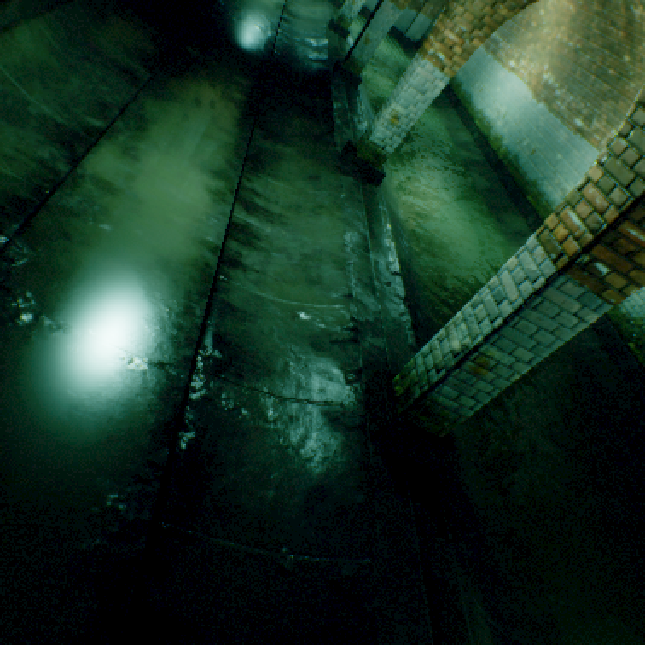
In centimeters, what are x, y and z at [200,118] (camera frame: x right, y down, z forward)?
(-180, -297, 765)

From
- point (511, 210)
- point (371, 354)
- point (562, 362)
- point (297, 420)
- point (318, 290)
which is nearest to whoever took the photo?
point (297, 420)

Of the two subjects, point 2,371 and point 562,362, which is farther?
point 562,362

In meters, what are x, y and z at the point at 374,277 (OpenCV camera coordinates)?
(0.56, -0.52, 6.17)

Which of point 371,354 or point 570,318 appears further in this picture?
point 371,354

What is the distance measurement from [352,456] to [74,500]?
1.89m

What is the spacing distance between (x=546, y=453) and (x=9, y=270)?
235 inches

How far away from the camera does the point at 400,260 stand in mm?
7130

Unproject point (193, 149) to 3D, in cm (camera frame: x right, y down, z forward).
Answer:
(-170, -226, 688)

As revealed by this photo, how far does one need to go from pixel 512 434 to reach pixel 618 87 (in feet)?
28.2

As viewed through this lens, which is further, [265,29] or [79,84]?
[265,29]

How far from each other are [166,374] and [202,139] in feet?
14.0

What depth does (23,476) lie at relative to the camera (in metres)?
3.03

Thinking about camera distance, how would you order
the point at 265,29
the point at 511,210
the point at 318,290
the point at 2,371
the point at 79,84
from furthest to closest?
the point at 265,29 > the point at 511,210 > the point at 79,84 > the point at 318,290 > the point at 2,371

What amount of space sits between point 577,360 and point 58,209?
7.58 metres

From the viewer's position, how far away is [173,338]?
174 inches

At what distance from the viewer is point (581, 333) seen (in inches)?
365

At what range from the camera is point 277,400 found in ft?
14.3

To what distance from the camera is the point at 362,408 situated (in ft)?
14.6

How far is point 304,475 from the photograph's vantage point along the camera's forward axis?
12.8 feet

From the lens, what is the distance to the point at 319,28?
1561cm

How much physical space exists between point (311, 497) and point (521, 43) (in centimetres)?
1647

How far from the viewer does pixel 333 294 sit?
219 inches
